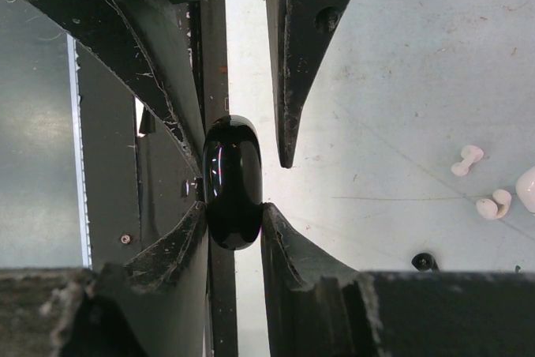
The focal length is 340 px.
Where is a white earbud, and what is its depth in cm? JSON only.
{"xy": [492, 210], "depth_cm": 27.9}
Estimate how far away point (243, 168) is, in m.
0.127
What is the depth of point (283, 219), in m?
0.117
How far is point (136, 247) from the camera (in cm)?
34.3
